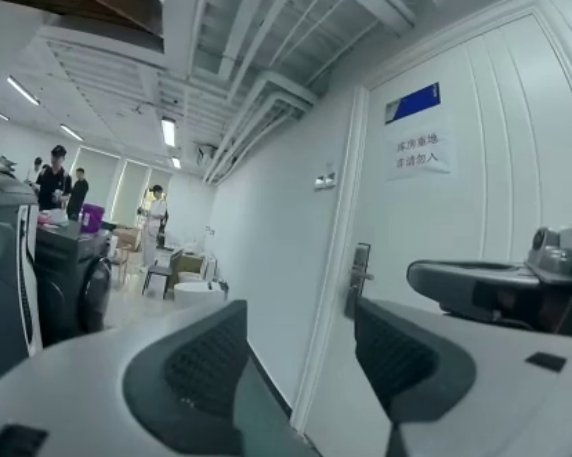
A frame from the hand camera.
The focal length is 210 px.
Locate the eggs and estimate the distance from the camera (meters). I'd need a view that shows the eggs, and this one doesn't.
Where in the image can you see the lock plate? (355,271)
